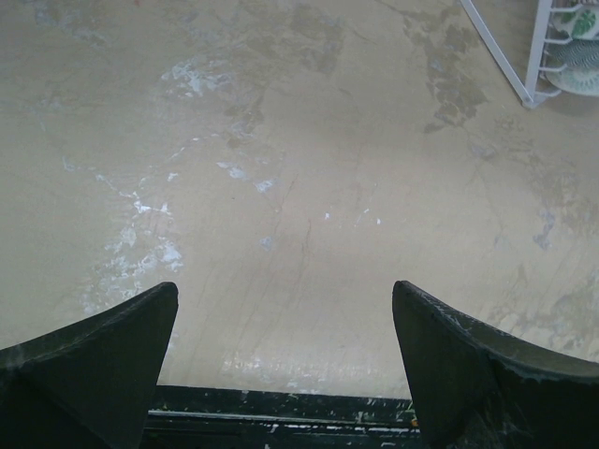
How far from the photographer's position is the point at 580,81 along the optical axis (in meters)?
0.473

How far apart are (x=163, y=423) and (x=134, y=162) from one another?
29.7cm

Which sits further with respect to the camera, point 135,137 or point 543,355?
point 135,137

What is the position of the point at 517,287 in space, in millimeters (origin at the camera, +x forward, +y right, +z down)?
(531, 313, 88)

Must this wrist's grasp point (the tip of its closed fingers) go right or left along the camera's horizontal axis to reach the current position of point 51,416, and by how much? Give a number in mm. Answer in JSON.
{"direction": "left", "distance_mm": 46}

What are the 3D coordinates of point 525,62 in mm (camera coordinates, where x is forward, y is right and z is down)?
(536, 329, -247)

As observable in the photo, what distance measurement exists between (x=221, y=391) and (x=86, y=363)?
0.377 m

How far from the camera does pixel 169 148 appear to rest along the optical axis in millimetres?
418

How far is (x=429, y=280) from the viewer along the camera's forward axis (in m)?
0.496

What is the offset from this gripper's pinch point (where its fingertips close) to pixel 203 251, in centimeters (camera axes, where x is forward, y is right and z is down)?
(27.7, -10.9, 0.2)

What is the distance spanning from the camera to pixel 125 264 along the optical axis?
405mm

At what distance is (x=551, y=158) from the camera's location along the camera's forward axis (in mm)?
549

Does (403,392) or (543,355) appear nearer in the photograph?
(543,355)

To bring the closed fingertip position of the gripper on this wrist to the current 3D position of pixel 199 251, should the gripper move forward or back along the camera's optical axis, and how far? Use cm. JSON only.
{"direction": "forward", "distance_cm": 27.6}

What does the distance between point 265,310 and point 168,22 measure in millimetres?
357

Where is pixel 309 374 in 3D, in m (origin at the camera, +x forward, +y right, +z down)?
(0.454, 0.006, 0.183)

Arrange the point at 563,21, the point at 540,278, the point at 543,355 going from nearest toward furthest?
the point at 543,355 → the point at 563,21 → the point at 540,278

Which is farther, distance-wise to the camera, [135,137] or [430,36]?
[430,36]

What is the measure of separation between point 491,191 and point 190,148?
1.369ft

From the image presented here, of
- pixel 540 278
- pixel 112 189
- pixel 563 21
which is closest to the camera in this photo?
pixel 112 189

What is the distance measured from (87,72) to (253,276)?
0.967 feet

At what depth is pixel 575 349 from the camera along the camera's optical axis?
55.4 centimetres

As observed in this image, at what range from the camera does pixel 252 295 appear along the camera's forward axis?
17.25 inches

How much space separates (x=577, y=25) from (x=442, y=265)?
1.090 feet

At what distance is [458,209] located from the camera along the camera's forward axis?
509mm

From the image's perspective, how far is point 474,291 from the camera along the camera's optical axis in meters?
0.513

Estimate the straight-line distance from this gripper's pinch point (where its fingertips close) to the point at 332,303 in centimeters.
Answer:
32.5
